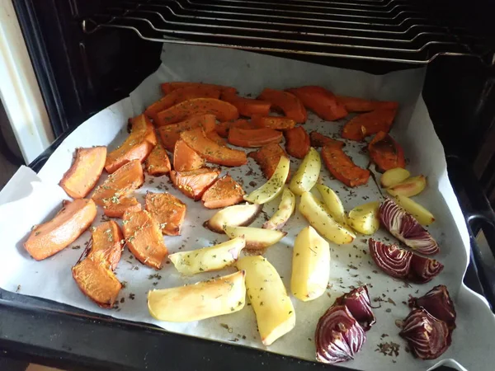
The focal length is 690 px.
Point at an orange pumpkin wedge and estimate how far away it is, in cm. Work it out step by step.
Location: (84, 171)
Endpoints: (69, 195), (101, 146)
Span in the image = √((101 - 69)² + (195 - 146)²) = 59 px
True span ≈ 6.0 cm
Depth = focal length · true span / span in the image = 690 · 6.0 / 59 = 70.2 cm
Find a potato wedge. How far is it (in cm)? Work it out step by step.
Location: (199, 299)
Endpoints: (148, 309), (245, 290)
Span in the image = √((245 - 148)² + (309 - 290)²) = 99 px
True span ≈ 8.2 cm
Depth = focal length · true span / span in the image = 690 · 8.2 / 99 = 57.2 cm
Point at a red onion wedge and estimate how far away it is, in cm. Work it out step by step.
Location: (407, 228)
Endpoints: (380, 205), (436, 253)
Span in the image = √((436 - 380)² + (253 - 205)²) = 74 px
True span ≈ 7.0 cm
Depth = focal length · true span / span in the image = 690 · 7.0 / 74 = 65.3 cm
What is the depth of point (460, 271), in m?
0.620
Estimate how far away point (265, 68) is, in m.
0.877
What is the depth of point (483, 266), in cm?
61.5
